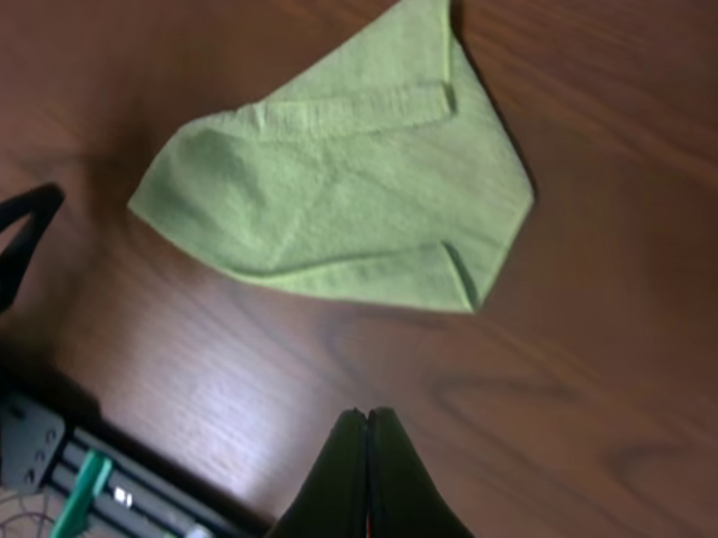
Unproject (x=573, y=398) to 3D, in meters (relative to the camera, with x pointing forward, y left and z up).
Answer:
(0.362, -0.161, -0.097)

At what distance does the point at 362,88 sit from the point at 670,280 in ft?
0.905

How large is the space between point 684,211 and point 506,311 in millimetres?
152

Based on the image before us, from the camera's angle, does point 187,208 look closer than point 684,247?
No

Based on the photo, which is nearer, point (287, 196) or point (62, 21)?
point (287, 196)

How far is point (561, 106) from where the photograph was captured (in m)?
0.376

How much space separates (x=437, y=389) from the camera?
376 mm

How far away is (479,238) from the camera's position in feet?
1.235

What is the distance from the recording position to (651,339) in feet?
1.172

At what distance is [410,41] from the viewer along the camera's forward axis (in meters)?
0.371

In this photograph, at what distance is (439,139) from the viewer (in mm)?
381

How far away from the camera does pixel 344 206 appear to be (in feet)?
1.287

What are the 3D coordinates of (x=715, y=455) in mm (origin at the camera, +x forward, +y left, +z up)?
(347, -258, -135)

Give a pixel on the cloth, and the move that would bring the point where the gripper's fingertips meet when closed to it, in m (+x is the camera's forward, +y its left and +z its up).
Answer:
(343, 195), offset (0.298, 0.013, 0.094)

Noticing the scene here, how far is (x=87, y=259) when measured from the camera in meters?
0.421

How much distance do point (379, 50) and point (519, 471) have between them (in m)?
0.341

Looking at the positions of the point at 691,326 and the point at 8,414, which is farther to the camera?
the point at 8,414

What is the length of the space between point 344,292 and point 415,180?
10.5 cm
